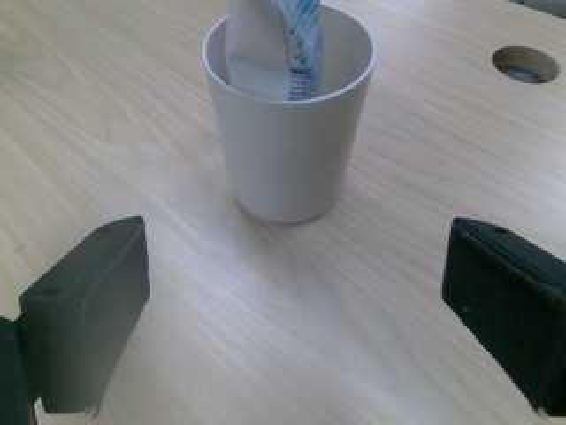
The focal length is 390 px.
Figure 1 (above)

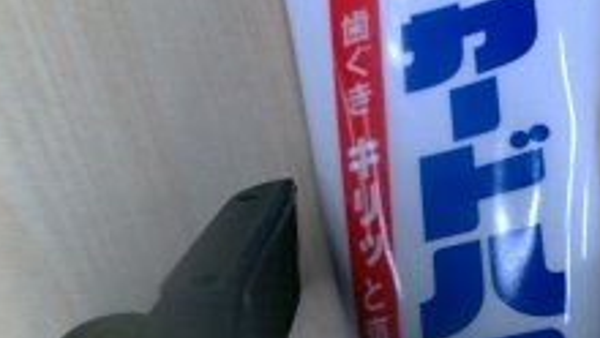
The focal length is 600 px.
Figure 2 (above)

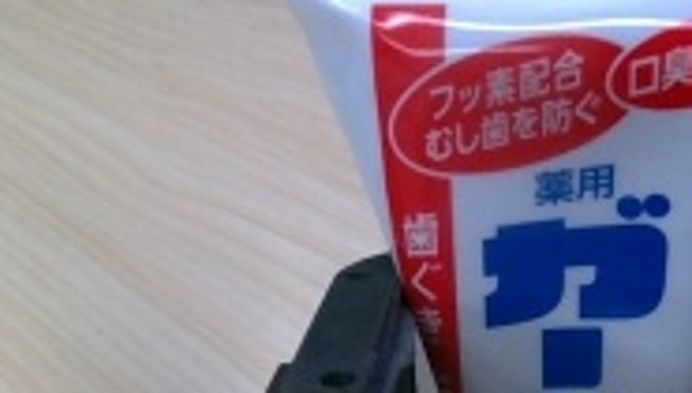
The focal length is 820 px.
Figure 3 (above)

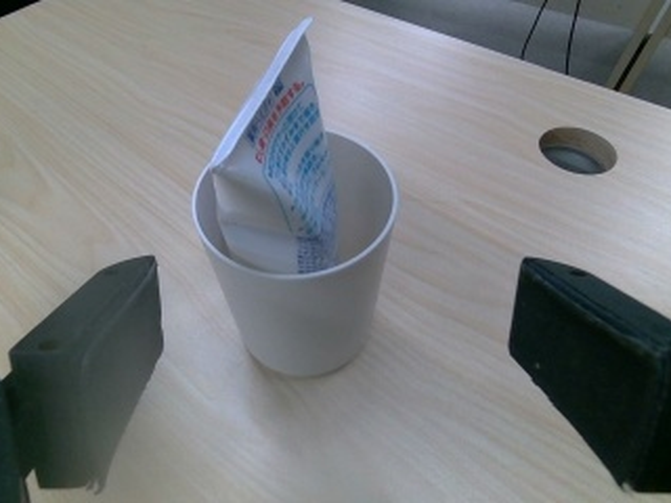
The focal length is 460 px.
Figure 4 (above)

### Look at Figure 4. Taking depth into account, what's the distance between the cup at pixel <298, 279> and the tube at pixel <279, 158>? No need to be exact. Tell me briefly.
Around 4 centimeters, point to point.

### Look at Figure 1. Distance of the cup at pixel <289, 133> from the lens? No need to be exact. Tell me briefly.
16 centimeters.

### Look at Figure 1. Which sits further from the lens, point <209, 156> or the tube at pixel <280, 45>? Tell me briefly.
I'd go with point <209, 156>.

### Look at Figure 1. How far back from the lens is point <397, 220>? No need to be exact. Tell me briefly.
Roughly 23 centimeters from the viewpoint.

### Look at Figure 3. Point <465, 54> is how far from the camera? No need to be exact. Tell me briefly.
Its depth is about 7 centimeters.

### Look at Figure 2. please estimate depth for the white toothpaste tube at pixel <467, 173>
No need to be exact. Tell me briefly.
Its depth is about 8 centimeters.

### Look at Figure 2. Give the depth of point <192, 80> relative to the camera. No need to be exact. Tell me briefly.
11 centimeters or so.

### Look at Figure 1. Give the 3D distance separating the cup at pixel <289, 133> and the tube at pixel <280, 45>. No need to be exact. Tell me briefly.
4 centimeters

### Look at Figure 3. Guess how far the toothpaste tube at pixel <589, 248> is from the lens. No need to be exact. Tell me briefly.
It's about 7 centimeters away.

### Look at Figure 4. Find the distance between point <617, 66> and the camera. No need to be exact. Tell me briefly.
I'd estimate 131 centimeters.

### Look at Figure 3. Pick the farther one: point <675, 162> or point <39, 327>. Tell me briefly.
Point <39, 327> sits farther back.

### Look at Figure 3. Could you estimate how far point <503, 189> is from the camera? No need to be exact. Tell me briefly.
7 centimeters from the camera.

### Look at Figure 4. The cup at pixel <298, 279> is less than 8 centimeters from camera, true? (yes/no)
no

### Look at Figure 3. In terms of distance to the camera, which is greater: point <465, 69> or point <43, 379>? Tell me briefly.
The farther one is point <43, 379>.

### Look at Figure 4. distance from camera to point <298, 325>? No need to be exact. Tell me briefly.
Around 18 centimeters.

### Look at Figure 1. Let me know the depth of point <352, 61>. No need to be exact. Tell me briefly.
Roughly 19 centimeters from the viewpoint.

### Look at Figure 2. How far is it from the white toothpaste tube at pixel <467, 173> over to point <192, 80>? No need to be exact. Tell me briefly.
Approximately 6 centimeters.

